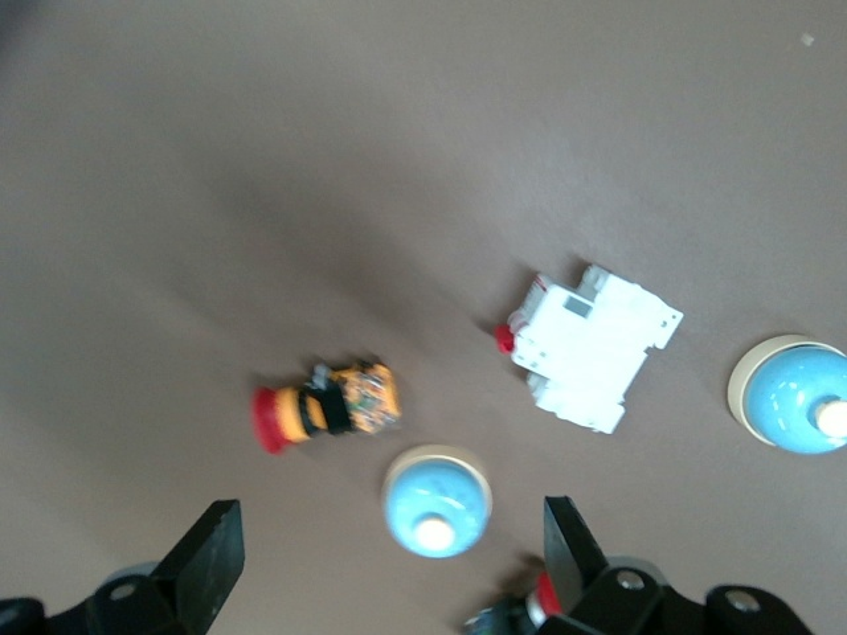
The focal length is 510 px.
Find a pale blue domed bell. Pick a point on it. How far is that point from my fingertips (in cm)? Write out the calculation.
Where the fingertips would meet: at (392, 505), depth ≈ 16.4 cm
Pale blue domed bell: at (786, 393), depth ≈ 26.5 cm
Forward = object depth - fingertip depth = 26.5 - 16.4 = 10.1 cm
Right of the fingertips ≈ 19.9 cm
Down from the fingertips ≈ -2.1 cm
Distance = √(forward² + right² + down²) = √(10.1² + 19.9² + (-2.1)²) = 22.4 cm
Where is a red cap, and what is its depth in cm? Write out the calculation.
Location: (266, 423)
Edge pixels: (257, 389), (277, 453)
Span in pixels = √((277 - 257)² + (453 - 389)²) = 67 px
Physical span ≈ 3.8 cm
Distance from the camera = focal length · physical span / span in pixels = 510 · 3.8 / 67 = 28.9 cm
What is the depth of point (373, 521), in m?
0.327
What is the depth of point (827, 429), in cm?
25.4
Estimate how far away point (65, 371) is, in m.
0.309
